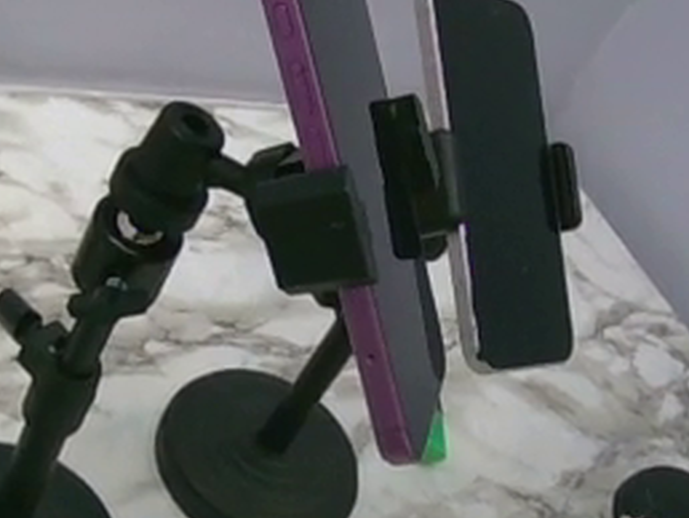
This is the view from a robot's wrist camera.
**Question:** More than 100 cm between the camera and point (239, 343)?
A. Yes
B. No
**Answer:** B

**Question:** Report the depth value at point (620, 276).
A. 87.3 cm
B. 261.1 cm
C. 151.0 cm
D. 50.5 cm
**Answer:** A

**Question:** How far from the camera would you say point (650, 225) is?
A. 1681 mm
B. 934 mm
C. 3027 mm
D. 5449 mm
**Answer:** B

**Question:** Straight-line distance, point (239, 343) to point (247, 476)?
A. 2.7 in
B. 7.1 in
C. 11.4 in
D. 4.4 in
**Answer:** D

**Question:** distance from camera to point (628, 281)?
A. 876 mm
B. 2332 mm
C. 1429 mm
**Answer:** A

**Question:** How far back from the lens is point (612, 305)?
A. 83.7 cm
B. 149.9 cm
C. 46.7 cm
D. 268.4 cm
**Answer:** A

